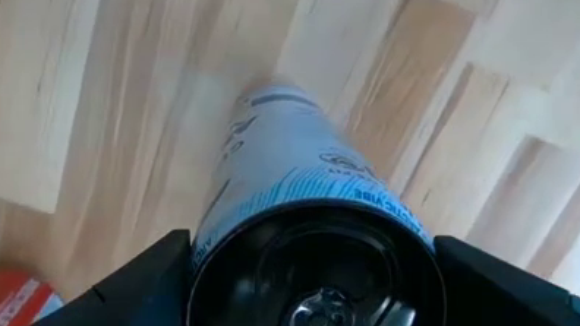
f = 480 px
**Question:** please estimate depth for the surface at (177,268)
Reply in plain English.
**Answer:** The range from the camera to the surface at (177,268) is 3.4 in.

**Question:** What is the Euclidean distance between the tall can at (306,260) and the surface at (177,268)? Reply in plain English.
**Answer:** The straight-line distance between the tall can at (306,260) and the surface at (177,268) is 1.0 in.

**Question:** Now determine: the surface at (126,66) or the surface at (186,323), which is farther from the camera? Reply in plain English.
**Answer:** In terms of distance to the camera, between the surface at (126,66) and the surface at (186,323) the larger belongs to the surface at (126,66).

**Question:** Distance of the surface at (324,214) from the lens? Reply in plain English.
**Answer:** The camera sees the surface at (324,214) at a depth of 3.7 in.

